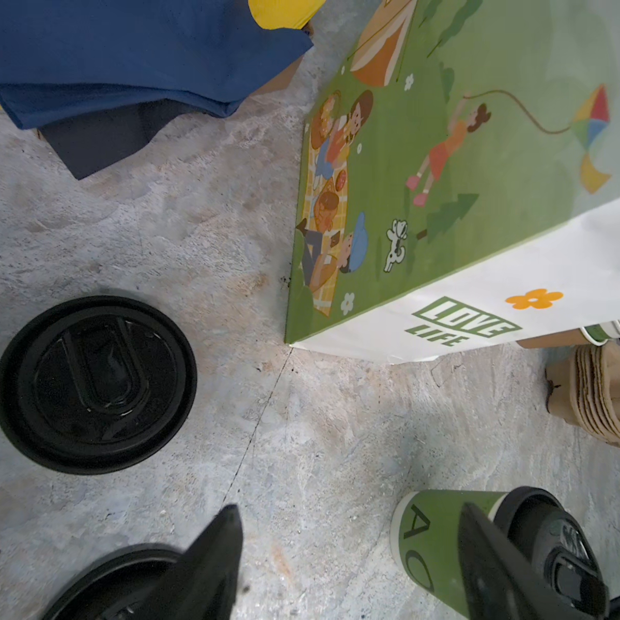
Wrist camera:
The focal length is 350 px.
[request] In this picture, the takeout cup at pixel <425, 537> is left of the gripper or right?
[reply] right
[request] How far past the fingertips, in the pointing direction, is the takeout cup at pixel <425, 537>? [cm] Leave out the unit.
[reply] 9
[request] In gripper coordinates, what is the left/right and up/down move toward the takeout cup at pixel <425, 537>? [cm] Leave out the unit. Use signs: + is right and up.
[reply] 6, -15
